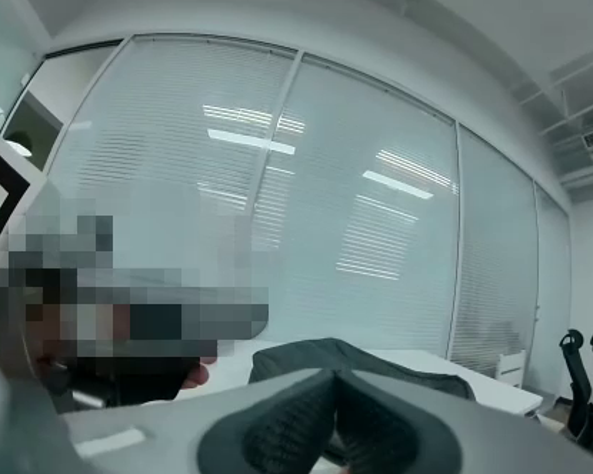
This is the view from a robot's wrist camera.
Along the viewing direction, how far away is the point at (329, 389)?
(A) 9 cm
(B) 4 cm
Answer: (A)
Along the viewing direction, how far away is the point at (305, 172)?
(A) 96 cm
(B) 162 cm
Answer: (A)
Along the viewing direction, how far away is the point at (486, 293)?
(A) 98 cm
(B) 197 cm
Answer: (A)
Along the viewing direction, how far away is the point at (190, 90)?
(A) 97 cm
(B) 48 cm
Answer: (A)
